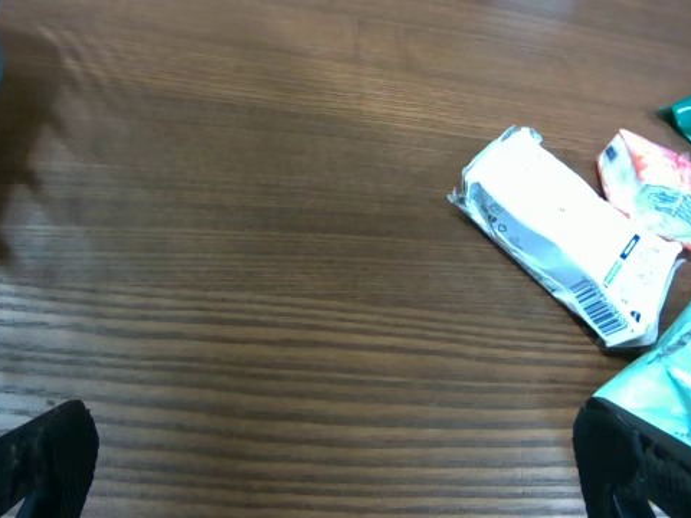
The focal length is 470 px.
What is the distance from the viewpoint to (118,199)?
0.220 metres

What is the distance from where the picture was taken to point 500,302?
0.795 ft

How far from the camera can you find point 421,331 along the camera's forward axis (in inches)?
8.81

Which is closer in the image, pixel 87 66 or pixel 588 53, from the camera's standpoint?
pixel 87 66

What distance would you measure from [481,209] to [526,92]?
0.140 metres

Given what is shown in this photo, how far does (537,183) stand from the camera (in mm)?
251

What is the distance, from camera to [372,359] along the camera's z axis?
21.1cm

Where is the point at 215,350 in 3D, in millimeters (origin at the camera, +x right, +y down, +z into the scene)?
(-55, 39, 197)

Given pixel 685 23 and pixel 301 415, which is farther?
pixel 685 23

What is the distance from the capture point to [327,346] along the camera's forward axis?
209 mm

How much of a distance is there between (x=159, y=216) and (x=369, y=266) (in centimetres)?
10.4

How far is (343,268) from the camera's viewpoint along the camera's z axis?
0.231 metres

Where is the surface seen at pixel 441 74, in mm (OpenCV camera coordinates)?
(66, -128, 325)

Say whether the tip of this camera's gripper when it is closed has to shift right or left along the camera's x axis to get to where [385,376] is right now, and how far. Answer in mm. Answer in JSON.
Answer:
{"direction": "right", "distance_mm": 20}

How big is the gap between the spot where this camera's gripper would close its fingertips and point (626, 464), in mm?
52

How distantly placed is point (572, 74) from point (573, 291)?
21.2 centimetres

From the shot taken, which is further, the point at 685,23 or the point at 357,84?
the point at 685,23

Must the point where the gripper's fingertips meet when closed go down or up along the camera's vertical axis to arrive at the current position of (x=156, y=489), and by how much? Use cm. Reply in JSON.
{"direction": "down", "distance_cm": 5.0}

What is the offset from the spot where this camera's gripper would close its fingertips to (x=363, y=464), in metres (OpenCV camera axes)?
(0.010, 0.049, 0.093)

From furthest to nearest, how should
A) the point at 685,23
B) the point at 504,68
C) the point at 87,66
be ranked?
1. the point at 685,23
2. the point at 504,68
3. the point at 87,66

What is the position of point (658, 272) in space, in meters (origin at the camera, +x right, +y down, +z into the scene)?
(0.163, 0.007, 0.244)

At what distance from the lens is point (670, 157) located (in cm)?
28.0

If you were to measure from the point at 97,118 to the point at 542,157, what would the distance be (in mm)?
240

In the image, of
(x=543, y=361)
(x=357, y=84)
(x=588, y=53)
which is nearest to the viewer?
(x=543, y=361)

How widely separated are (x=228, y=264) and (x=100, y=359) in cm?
6.6

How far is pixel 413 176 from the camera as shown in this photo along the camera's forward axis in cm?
27.2

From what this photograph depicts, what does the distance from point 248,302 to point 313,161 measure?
92mm
